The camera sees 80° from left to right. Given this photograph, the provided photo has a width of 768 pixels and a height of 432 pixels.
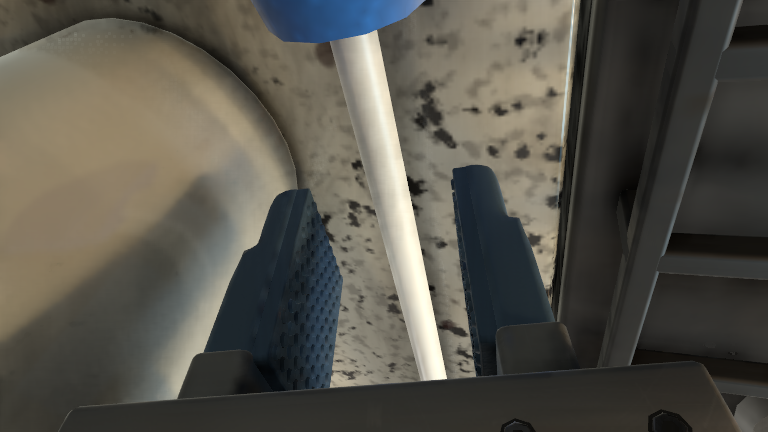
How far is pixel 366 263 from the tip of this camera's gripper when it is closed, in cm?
10.3

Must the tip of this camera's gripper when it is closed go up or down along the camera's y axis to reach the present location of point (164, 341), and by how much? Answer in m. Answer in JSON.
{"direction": "down", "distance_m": 0.031}

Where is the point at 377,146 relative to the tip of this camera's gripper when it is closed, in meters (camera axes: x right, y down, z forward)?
(-0.004, -0.026, 0.015)

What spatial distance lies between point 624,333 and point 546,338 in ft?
0.383

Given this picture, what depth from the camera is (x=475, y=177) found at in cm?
11.0

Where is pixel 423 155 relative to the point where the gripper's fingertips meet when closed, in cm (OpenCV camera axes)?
(1.3, -2.8, 4.8)

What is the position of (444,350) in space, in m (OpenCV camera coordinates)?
(0.035, 0.078, 0.266)

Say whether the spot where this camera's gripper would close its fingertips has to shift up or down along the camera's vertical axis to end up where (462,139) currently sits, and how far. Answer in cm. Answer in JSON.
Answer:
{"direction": "up", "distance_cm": 3.3}

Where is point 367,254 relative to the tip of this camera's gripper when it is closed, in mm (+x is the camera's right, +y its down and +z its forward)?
(-10, 15, 96)

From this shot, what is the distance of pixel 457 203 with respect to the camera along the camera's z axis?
106mm

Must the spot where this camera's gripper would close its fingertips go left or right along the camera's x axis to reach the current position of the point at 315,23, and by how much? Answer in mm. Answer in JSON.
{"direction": "left", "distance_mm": 18}

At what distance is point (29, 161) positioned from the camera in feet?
0.371

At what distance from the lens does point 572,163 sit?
185 mm

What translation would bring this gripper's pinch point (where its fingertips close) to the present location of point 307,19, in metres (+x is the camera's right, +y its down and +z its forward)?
(-0.020, -0.049, -0.027)

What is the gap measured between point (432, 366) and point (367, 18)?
0.187 m

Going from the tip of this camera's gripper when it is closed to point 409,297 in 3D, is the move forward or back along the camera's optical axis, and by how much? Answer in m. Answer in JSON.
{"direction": "forward", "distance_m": 0.069}

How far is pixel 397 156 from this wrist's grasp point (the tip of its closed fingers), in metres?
0.032

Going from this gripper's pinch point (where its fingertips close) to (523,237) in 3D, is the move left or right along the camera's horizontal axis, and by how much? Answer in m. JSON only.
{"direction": "right", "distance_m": 0.026}

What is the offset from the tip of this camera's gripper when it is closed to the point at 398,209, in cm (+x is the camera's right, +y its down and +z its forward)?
(0.3, -0.6, 3.4)
